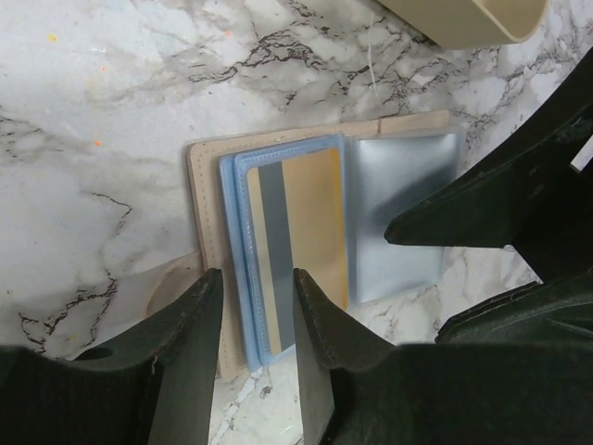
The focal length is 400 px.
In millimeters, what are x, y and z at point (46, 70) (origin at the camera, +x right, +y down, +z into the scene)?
(-73, -44, 113)

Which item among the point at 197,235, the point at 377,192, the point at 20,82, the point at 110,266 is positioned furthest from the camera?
the point at 377,192

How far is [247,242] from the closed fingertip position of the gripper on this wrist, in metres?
0.02

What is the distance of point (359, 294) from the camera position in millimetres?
221

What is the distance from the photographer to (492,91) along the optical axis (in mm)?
299

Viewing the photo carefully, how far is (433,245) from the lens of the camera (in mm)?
204

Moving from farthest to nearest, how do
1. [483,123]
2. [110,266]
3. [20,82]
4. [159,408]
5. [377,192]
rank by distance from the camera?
[483,123] → [377,192] → [110,266] → [20,82] → [159,408]

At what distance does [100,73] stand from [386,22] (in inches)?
5.82

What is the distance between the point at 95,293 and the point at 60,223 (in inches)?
1.07

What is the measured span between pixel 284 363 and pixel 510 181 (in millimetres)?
139

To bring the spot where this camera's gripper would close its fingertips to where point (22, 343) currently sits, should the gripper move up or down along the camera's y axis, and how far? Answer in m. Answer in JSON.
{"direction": "down", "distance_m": 0.018}

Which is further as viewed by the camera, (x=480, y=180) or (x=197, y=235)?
(x=480, y=180)

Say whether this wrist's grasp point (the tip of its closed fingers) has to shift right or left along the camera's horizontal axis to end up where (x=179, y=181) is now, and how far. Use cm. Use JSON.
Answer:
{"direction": "left", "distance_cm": 2.9}

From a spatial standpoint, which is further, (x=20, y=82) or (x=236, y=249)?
(x=236, y=249)

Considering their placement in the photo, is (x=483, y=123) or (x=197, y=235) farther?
(x=483, y=123)

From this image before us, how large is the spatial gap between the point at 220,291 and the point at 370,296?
0.387 ft

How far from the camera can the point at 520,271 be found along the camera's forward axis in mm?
407

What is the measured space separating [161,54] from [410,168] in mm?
143

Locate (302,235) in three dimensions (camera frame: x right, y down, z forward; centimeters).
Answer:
(0.3, 0.6, 18.3)

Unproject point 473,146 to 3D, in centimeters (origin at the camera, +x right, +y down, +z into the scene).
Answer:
(12.7, -5.4, 29.4)

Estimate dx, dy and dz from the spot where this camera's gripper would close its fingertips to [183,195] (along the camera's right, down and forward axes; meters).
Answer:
(-0.028, -0.031, 0.001)

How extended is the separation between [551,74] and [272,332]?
0.35 m

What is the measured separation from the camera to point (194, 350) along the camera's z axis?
0.09m

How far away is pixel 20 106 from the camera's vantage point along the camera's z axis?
4.34 inches

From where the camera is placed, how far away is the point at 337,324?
0.09 meters

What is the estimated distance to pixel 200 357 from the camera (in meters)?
0.09

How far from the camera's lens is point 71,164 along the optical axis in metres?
0.12
